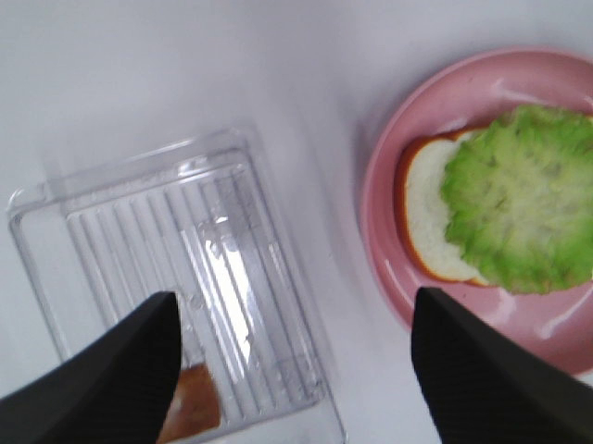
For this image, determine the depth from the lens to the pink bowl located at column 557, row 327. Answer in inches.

12.1

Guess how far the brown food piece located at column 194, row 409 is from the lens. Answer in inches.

11.7

